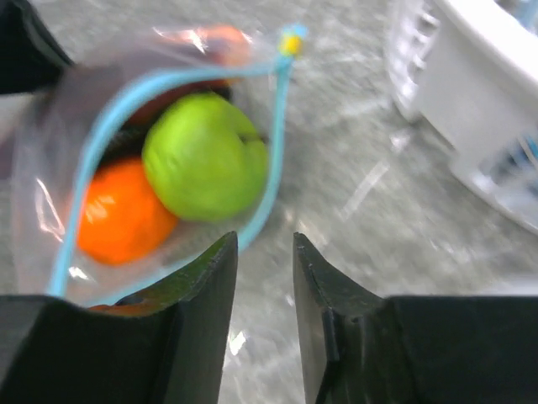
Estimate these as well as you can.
Question: Would rotating the camera to the right push the bag seen at (152, 113) further from the centre of view?
Answer: yes

Question: If this photo were flipped top to bottom, which half would the part of the bag seen at (152, 113) appear in, right or left?
Answer: left

